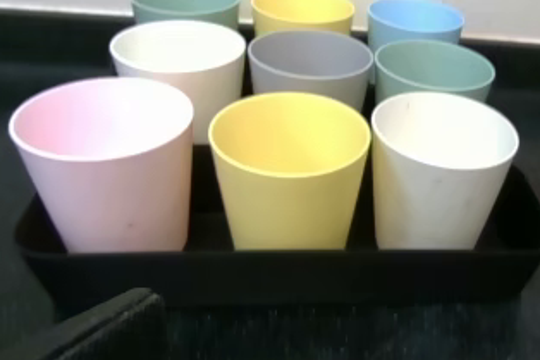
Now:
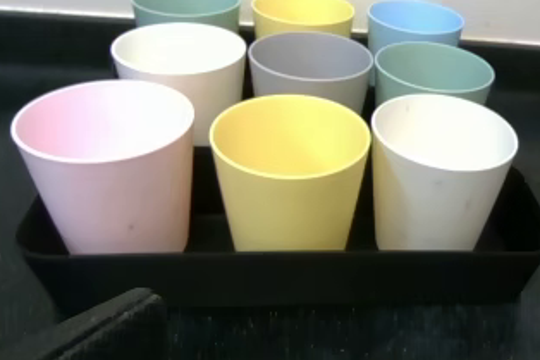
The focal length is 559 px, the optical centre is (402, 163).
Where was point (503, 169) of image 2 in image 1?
[503, 168]
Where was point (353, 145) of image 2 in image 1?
[353, 143]
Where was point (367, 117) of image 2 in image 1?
[367, 115]
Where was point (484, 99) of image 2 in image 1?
[484, 97]
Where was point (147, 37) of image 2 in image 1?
[146, 34]
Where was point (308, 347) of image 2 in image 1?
[308, 345]
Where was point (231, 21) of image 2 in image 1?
[230, 19]
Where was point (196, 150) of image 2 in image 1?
[195, 148]
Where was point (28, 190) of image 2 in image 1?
[26, 188]
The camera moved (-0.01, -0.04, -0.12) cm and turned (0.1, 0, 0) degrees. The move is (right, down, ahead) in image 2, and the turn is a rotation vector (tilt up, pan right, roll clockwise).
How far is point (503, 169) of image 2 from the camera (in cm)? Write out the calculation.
Match in image 1: (503, 168)
Lens distortion: small
Corrected for the turn = (503, 168) rotated by (-0.1, 0, 0) degrees = (503, 169)
Disparity in x = 503 - 503 = 0 px, too small to triangulate
Depth by eye ~ 26.4 cm
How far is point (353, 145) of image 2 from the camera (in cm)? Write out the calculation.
Match in image 1: (353, 143)
Lens distortion: small
Corrected for the turn = (353, 143) rotated by (-0.1, 0, 0) degrees = (353, 144)
Disparity in y = 144 - 145 = -1 px, too small to triangulate
Depth by eye ~ 28.4 cm
